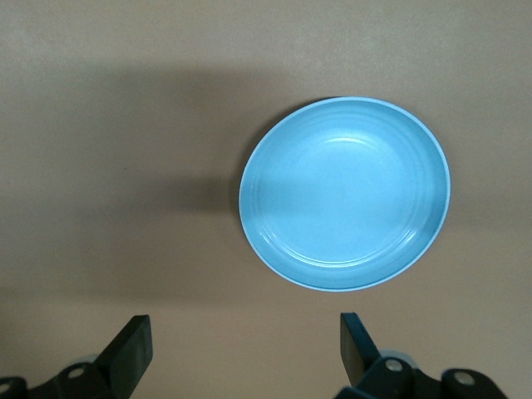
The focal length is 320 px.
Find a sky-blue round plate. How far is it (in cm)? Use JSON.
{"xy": [345, 195], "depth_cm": 32.2}
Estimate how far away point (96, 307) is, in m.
0.389
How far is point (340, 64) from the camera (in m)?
0.281
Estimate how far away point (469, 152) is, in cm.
30.6
